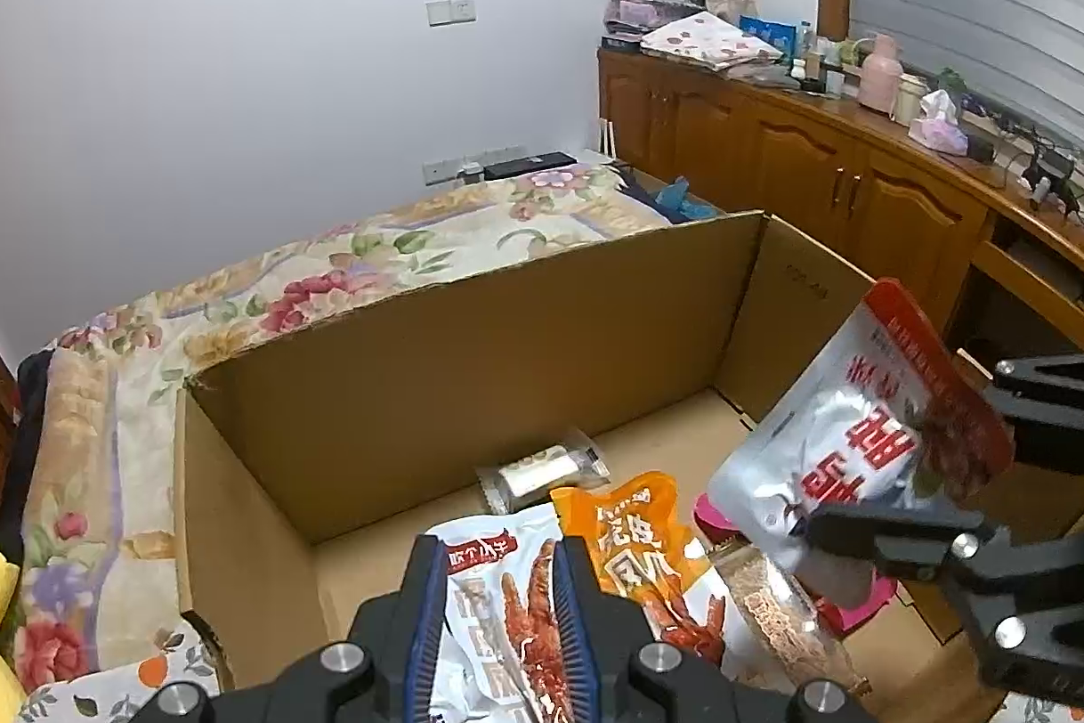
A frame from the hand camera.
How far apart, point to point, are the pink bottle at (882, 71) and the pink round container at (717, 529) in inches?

approx. 62.0 inches

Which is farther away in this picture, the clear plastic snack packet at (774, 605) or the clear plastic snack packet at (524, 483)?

the clear plastic snack packet at (524, 483)

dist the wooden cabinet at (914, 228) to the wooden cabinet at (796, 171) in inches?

approx. 15.6 inches

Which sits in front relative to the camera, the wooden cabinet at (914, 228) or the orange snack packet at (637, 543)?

the orange snack packet

